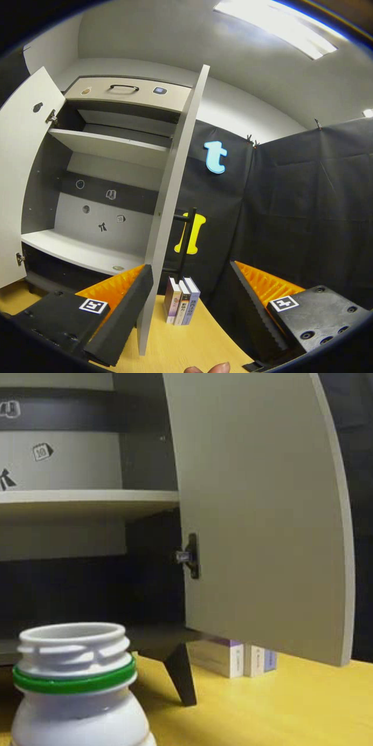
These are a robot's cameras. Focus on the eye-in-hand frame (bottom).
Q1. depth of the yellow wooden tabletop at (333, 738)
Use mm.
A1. 383 millimetres.

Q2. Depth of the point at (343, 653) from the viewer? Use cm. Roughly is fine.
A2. It's roughly 30 centimetres from the lens.

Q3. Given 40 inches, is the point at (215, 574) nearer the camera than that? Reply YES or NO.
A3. YES

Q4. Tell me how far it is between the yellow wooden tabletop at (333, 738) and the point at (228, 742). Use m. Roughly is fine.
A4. My estimate is 0.13 metres.

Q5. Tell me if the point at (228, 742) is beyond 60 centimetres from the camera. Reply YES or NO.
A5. NO

